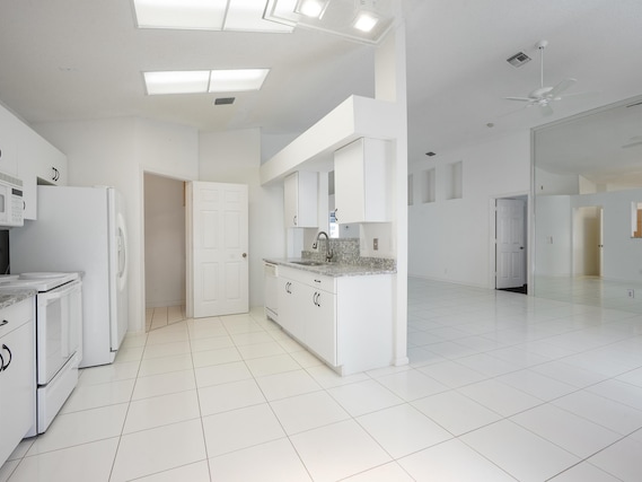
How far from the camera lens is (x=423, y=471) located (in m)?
1.63

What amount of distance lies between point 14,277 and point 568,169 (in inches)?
300

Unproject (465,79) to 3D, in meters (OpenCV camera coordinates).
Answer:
(1.98, -2.20, 4.48)

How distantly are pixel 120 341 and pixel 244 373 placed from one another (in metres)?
1.48

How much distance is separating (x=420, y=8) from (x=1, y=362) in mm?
3739

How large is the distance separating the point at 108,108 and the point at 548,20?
4.79 metres

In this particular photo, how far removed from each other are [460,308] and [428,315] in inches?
31.0

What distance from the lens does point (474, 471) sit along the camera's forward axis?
1.62 m

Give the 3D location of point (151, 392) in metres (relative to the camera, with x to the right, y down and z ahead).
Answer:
(-1.28, 1.15, 2.60)

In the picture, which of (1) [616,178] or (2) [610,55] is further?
(1) [616,178]

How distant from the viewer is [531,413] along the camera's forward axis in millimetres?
2135

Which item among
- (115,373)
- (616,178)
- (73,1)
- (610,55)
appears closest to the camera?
(73,1)

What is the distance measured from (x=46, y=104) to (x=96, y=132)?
1.94 ft

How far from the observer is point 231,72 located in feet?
12.1

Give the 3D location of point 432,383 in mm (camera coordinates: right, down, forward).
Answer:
(895, 1135, 2631)

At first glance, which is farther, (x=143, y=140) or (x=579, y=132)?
(x=579, y=132)

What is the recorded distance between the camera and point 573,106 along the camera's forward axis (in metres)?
5.14

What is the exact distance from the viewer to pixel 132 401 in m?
2.46

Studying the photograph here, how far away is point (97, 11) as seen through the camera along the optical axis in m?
2.35

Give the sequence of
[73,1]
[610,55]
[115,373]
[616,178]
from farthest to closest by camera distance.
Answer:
[616,178] > [610,55] > [115,373] > [73,1]

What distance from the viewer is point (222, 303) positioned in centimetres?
510

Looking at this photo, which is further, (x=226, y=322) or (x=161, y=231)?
(x=161, y=231)

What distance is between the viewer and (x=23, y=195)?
2.79 metres
